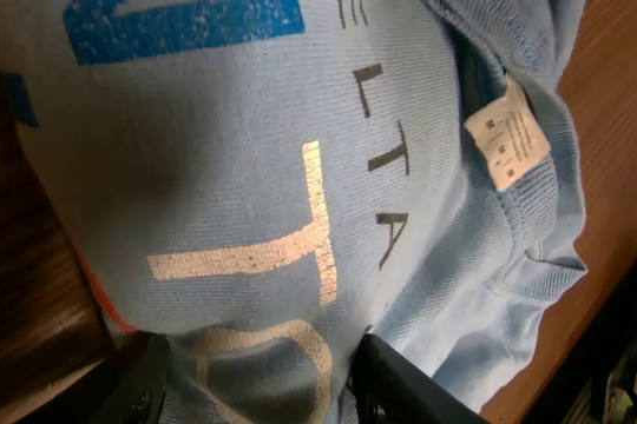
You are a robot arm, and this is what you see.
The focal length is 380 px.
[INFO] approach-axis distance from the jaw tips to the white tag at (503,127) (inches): 2.0
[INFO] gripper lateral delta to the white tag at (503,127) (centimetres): right 7.8
